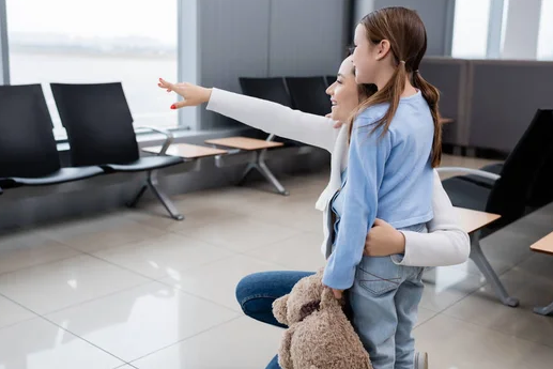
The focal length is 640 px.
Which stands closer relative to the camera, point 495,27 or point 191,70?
point 191,70

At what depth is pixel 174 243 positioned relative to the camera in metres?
4.35

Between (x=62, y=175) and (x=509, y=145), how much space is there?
5.45 meters

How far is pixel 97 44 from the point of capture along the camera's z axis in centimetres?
569

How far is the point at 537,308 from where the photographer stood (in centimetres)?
332

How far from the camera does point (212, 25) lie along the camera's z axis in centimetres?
611

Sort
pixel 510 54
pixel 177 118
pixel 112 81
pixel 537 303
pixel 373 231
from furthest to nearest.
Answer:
pixel 510 54 → pixel 177 118 → pixel 112 81 → pixel 537 303 → pixel 373 231

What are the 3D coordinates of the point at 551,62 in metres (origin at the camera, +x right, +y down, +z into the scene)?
(3.15, -1.40, 7.36)

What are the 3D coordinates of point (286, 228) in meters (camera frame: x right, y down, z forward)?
(0.07, 0.33, 4.79)

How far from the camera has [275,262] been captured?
400 centimetres

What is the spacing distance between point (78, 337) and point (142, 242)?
146 centimetres

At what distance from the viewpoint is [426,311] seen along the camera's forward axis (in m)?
3.28

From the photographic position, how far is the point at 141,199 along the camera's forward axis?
5.50 m

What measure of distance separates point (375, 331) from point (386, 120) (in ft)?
1.68

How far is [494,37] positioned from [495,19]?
12.4 inches

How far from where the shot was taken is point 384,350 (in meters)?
1.59

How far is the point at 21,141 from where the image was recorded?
14.6 feet

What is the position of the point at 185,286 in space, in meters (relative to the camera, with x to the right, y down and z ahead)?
(-0.50, 0.56, 3.57)

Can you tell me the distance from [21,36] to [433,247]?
441 centimetres

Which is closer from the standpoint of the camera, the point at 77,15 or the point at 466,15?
the point at 77,15

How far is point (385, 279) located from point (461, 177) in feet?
10.2

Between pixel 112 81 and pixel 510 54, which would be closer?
pixel 112 81

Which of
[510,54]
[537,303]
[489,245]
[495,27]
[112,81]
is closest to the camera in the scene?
[537,303]
